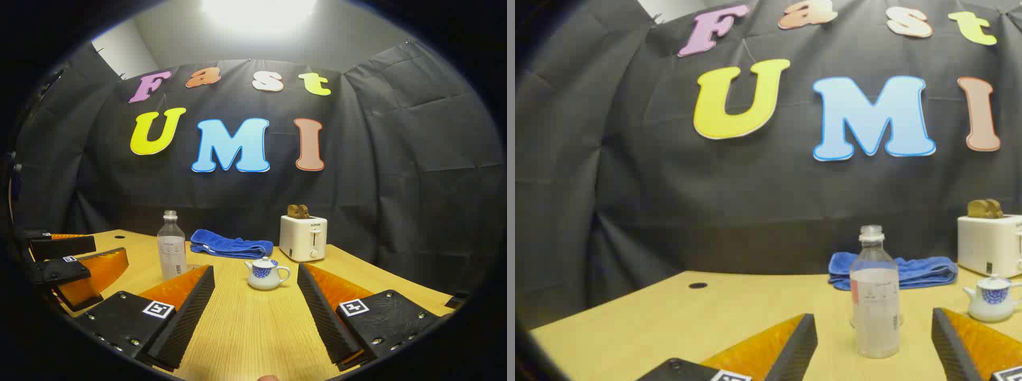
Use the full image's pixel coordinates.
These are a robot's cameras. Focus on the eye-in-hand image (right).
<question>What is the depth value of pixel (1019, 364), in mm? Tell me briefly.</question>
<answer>The depth of pixel (1019, 364) is 39 mm.</answer>
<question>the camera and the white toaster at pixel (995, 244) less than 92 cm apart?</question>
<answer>Yes</answer>
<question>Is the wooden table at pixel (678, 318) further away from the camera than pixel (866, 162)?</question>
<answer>No</answer>
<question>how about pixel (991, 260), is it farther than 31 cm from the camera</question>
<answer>Yes</answer>
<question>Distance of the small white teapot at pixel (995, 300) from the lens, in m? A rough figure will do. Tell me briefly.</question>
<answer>From the lens, the small white teapot at pixel (995, 300) is about 0.25 m away.</answer>
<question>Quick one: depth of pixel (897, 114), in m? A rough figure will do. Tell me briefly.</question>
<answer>From the lens, pixel (897, 114) is about 0.68 m away.</answer>
